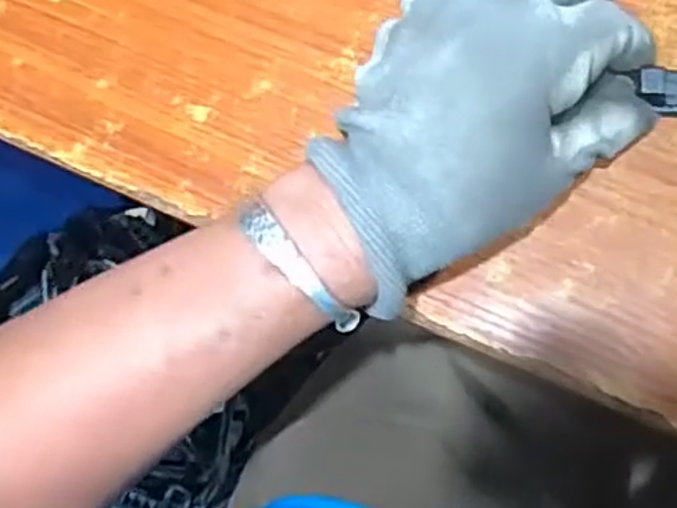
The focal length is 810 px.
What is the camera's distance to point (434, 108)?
26.7 cm

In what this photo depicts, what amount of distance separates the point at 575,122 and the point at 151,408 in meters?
0.175

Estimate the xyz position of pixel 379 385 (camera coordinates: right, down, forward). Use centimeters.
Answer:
(2.3, 6.3, 41.4)

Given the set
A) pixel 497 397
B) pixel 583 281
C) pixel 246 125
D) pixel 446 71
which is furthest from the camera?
pixel 497 397

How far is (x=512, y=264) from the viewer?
31.5 cm

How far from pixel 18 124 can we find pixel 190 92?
0.074 m

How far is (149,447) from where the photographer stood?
0.296 m

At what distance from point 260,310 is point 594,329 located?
0.412ft

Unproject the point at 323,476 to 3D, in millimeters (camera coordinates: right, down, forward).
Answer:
(-4, 108, 427)

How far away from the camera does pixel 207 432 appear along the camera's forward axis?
0.721 metres

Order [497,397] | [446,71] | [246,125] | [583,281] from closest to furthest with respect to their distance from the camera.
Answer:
[446,71]
[583,281]
[246,125]
[497,397]

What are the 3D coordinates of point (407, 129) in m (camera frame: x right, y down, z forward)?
(0.024, -0.042, 0.268)

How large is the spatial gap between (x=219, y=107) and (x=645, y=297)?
0.634ft

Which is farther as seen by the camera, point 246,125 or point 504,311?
point 246,125

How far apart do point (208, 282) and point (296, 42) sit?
0.125m

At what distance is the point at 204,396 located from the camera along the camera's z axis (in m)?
0.291

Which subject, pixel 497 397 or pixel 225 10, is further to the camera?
pixel 497 397

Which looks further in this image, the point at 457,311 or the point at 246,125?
the point at 246,125

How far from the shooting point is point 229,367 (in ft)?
0.937

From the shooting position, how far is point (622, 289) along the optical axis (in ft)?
0.999

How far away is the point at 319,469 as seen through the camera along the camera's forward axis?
429 millimetres

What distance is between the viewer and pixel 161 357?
0.279 meters

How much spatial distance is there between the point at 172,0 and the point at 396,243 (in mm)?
171
